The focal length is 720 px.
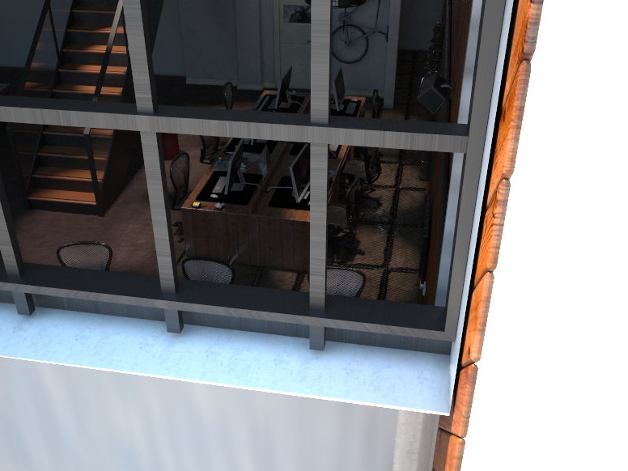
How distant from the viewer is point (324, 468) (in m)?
3.86

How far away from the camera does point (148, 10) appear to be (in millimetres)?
11153

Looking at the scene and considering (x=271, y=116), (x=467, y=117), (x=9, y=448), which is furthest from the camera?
(x=9, y=448)

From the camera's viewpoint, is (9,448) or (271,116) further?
(9,448)

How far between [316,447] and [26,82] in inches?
317

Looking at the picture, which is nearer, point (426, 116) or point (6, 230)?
point (6, 230)

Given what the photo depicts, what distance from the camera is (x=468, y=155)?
2.36 metres

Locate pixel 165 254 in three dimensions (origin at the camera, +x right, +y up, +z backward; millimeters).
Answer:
(-593, -76, -2840)

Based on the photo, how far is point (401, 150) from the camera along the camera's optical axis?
39.4ft

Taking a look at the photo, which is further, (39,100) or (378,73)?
(378,73)

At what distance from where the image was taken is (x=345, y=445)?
374 cm

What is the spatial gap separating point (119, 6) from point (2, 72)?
648 centimetres

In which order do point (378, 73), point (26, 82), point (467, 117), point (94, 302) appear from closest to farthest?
point (467, 117) → point (94, 302) → point (26, 82) → point (378, 73)

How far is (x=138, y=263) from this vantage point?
29.9 ft

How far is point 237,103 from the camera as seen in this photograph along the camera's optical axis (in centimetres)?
1375

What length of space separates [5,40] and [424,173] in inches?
390

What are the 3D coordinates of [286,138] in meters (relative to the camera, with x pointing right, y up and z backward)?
(-0.09, 0.33, -2.46)

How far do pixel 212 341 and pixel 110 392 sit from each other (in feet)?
3.59

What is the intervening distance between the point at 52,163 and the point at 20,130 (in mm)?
728

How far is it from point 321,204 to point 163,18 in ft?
42.5

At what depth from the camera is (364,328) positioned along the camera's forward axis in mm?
2808

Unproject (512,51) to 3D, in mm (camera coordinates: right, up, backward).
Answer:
(526, 488, -1938)

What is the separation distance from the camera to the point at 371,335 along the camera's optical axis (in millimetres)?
3014
